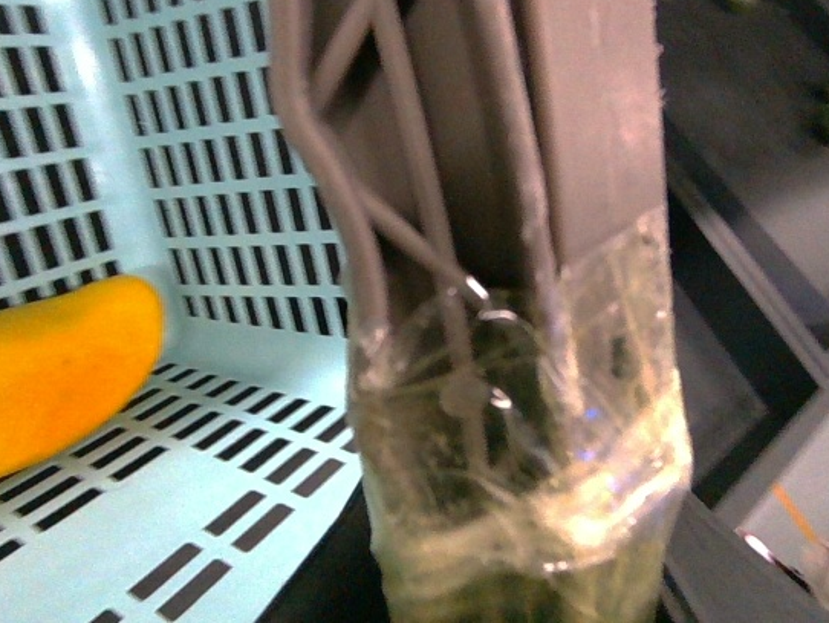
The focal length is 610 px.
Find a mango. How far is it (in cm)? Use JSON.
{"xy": [42, 378], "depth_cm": 24.8}
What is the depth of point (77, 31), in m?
0.289
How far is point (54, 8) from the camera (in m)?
0.282
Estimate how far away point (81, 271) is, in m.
0.299
